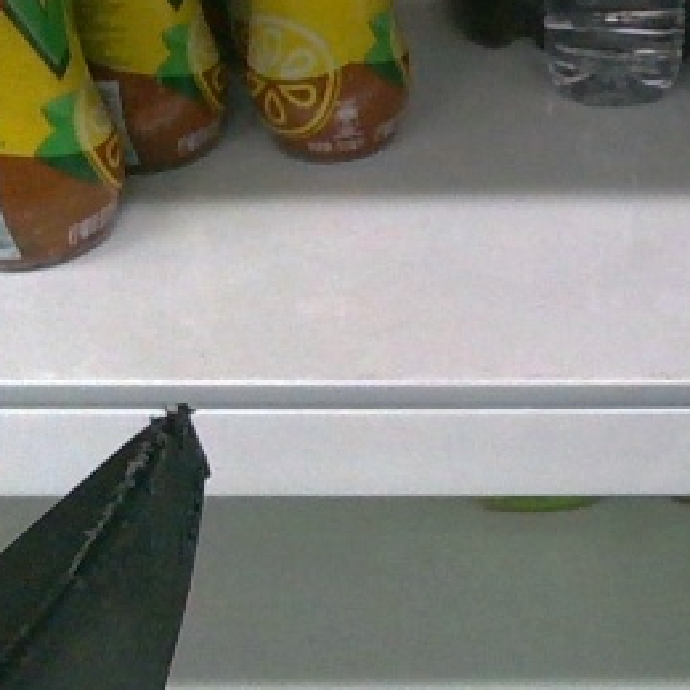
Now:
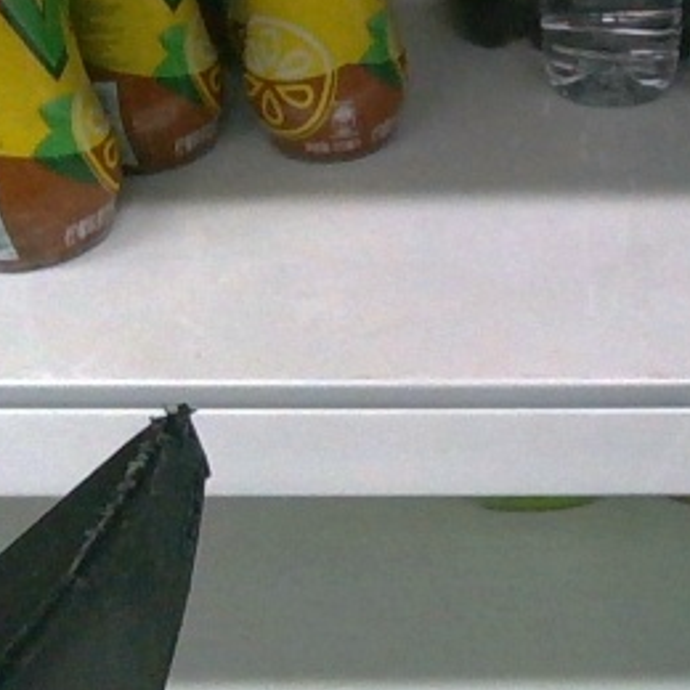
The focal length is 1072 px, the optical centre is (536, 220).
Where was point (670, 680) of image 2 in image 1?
[672, 682]
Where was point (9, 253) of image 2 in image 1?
[11, 252]
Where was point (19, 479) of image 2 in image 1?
[20, 478]
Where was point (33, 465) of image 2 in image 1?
[34, 465]
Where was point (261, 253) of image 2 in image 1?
[264, 252]
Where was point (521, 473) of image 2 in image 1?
[525, 474]
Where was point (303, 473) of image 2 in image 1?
[306, 473]
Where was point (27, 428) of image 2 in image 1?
[30, 428]
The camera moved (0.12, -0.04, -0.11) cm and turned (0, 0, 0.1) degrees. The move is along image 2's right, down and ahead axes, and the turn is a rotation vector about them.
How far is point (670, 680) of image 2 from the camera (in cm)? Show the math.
Same point in image 1: (672, 682)
Lens distortion: small
Without the rotation = (672, 682) rotated by (0, 0, -0.1) degrees = (673, 682)
Disparity in x = 673 - 670 = 3 px, too small to triangulate
Estimated depth ≈ 52.0 cm
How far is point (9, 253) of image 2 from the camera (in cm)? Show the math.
Same point in image 1: (11, 252)
Lens distortion: small
Without the rotation = (11, 252) rotated by (0, 0, -0.1) degrees = (11, 253)
Disparity in x = 11 - 9 = 2 px, too small to triangulate
Estimated depth ≈ 36.4 cm
